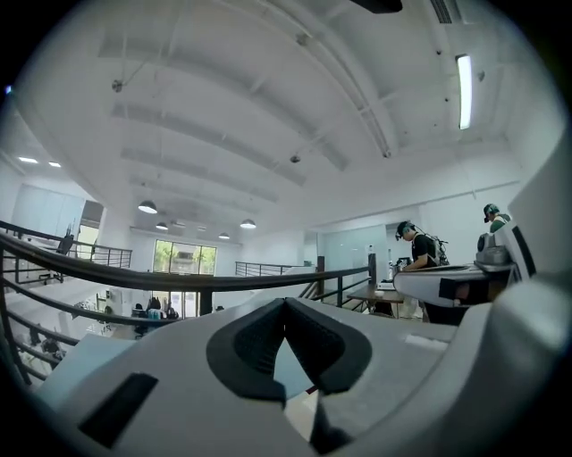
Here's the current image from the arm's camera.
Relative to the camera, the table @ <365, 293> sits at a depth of 141.5 centimetres.
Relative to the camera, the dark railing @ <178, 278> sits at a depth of 52.9 centimetres.
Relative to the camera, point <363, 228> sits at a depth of 445.6 centimetres.
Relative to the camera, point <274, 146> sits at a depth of 296.8 centimetres.
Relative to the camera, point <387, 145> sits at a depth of 224.5 centimetres.
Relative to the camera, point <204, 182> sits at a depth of 396.6 centimetres.
